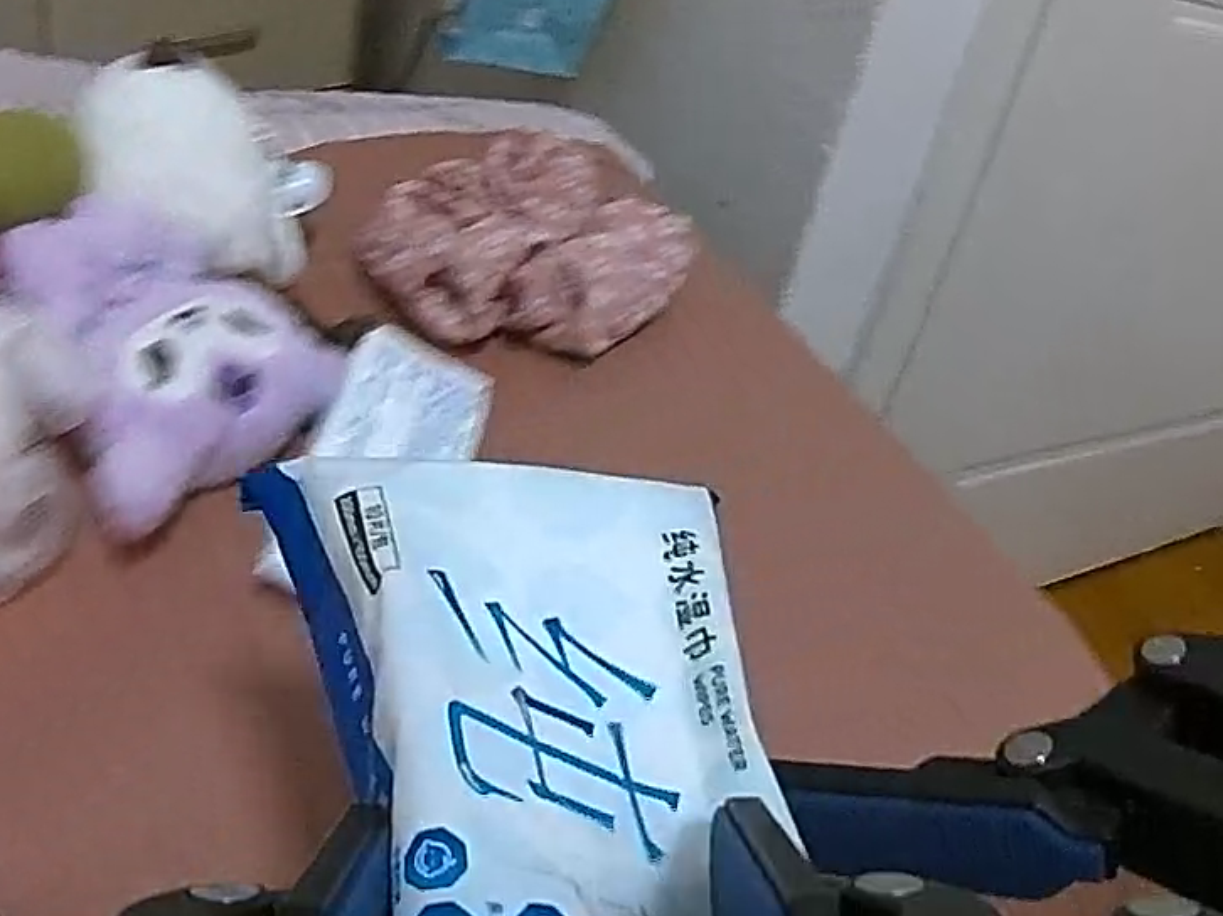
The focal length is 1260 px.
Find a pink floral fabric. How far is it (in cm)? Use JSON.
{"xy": [491, 244], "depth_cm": 39.4}
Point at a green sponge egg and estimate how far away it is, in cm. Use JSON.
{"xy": [12, 167], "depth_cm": 33.7}
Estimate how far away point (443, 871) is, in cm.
14.3
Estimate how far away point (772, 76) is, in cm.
79.3
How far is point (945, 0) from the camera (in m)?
0.717
